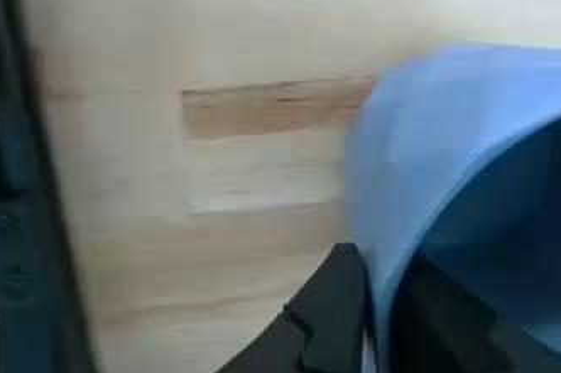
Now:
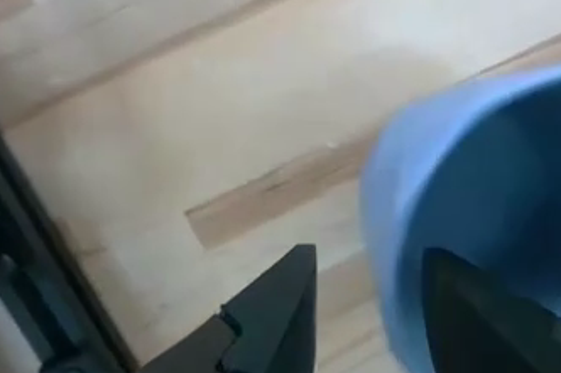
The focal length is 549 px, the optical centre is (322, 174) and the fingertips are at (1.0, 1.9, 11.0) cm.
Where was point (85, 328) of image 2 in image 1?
[30, 174]
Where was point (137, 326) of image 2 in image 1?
[85, 192]
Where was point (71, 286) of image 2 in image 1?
[30, 124]
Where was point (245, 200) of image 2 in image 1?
[249, 102]
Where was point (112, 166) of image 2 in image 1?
[118, 9]
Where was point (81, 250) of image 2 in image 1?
[51, 90]
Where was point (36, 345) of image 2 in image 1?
out of view
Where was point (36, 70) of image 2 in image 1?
out of view
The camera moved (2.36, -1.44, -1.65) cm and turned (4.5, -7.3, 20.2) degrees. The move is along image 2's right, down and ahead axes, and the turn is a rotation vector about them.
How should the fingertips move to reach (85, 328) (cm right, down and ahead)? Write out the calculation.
Match in image 1: (30, 174)
Lens distortion: small
Without the rotation = (30, 174) rotated by (-4.5, 7.3, -20.2) degrees = (135, 300)
Shift in x = 135 - 85 = 50 px
Pixels from centre = 135 - 322 = -187 px
Depth = (focal length × move right - pixels from centre × move ahead) / shift = (549 × 2.36 - (-187) × (-1.65)) / 50 = (1295.64 - 308.55) / 50 = 987.09 / 50 = 19.7 cm
Right of the camera = (x - centre x) × depth / focal length = (85 - 322) × 19.7 / 549 = -8.5 cm
Down from the camera = (y - centre y) × depth / focal length = (328 - 174) × 19.7 / 549 = 5.5 cm
Offset = (right, down, depth) - fingertips = (-8.5, 5.5, 19.7) - (1.0, 1.9, 11.0) = (-9.5, 3.6, 8.7) cm
Between the fingers? no
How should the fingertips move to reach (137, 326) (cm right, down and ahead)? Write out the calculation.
Match in image 1: (85, 192)
Lens distortion: small
Without the rotation = (85, 192) rotated by (-4.5, 7.3, -20.2) degrees = (188, 299)
Shift in x = 188 - 137 = 51 px
Pixels from centre = 188 - 322 = -134 px
Depth = (focal length × move right - pixels from centre × move ahead) / shift = (549 × 2.36 - (-134) × (-1.65)) / 51 = (1295.64 - 221.1) / 51 = 1074.54 / 51 = 21.1 cm
Right of the camera = (x - centre x) × depth / focal length = (137 - 322) × 21.1 / 549 = -7.1 cm
Down from the camera = (y - centre y) × depth / focal length = (326 - 174) × 21.1 / 549 = 5.8 cm
Offset = (right, down, depth) - fingertips = (-7.1, 5.8, 21.1) - (1.0, 1.9, 11.0) = (-8.1, 3.9, 10.1) cm
Between the fingers? no
